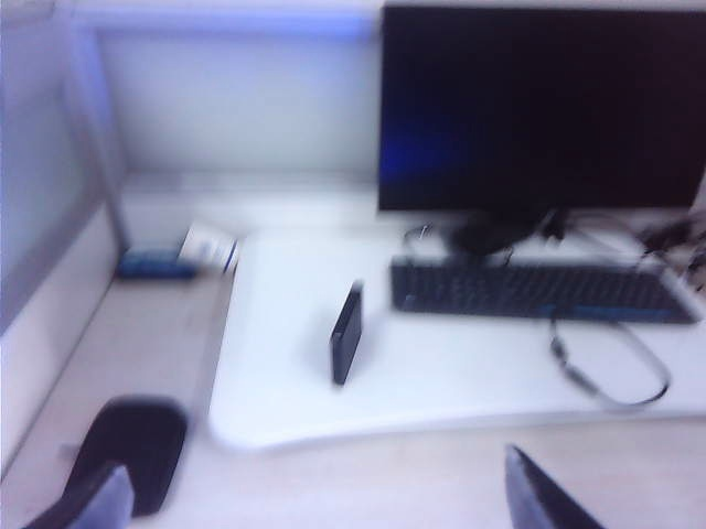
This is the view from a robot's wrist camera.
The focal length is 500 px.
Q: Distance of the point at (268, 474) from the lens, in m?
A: ~0.569m
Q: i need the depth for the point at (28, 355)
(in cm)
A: ~61.1cm
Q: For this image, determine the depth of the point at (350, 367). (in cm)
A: ~63.8cm
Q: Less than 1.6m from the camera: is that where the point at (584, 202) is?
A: yes
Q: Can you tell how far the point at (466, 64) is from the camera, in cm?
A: ~71.8cm
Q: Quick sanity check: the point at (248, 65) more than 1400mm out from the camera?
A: no
